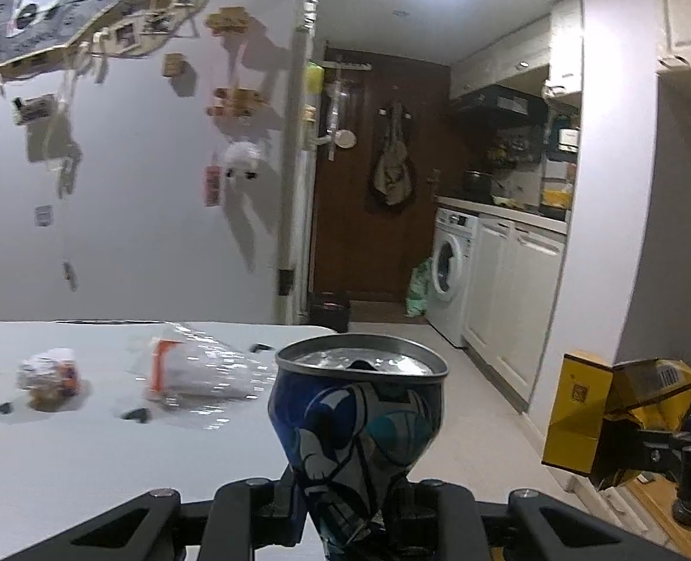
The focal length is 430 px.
Question: If I'm looking through this camera, how far away is the spot at 160,245, in m?
Answer: 1.0 meters.

Question: What depth does the camera see the spot at 425,69 at, in m?
Answer: 3.0 meters.

Question: How far from the camera would you say the spot at 432,321 is, in m?
Answer: 3.0 meters.

Question: i need the depth for the spot at 475,420
(in m)
Answer: 1.8 meters.

Question: Let me know how far beyond the spot at 31,411 the spot at 356,233 sits along the viewing direction. (in m)
Answer: 2.9 meters.

Question: How far is the spot at 240,147 from where the picture was taken, in m?
Answer: 1.0 meters.

Question: What's the 3D distance the spot at 432,321 to the spot at 240,147, in m?
Answer: 2.3 meters.

